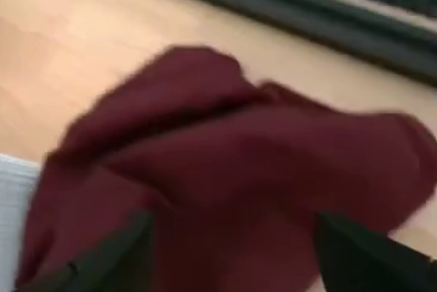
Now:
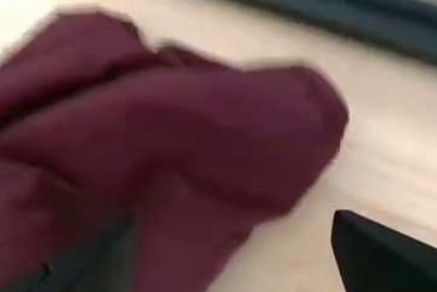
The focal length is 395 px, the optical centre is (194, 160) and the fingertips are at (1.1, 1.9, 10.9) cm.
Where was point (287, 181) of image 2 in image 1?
[377, 219]
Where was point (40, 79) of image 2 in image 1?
[154, 105]
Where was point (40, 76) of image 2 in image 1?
[154, 102]
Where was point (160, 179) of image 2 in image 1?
[257, 204]
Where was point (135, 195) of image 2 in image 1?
[232, 216]
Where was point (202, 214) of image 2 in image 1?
[293, 240]
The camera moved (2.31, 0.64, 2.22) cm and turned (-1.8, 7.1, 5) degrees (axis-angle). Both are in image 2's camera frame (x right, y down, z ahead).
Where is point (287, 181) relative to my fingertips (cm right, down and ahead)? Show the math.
In image 1: (377, 219)
Lens distortion: small
Without the rotation = (377, 219) rotated by (1.8, -7.1, -5) degrees = (324, 191)
Disparity in x = 324 - 287 = 37 px
Pixels from centre = 324 - 194 = 130 px
Depth = (focal length * move right - pixels from centre * move ahead) / disparity = (395 * 2.31 - 130 * 2.22) / 37 = (912.45 - 288.6) / 37 = 623.85 / 37 = 16.9 cm
Right of the camera = (x - centre x) * depth / focal length = (287 - 194) * 16.9 / 395 = 4.0 cm
Down from the camera = (y - centre y) * depth / focal length = (181 - 160) * 16.9 / 395 = 0.9 cm
Offset = (right, down, depth) - fingertips = (4.0, 0.9, 16.9) - (1.1, 1.9, 10.9) = (2.9, -1.0, 6.0) cm
Between the fingers? no
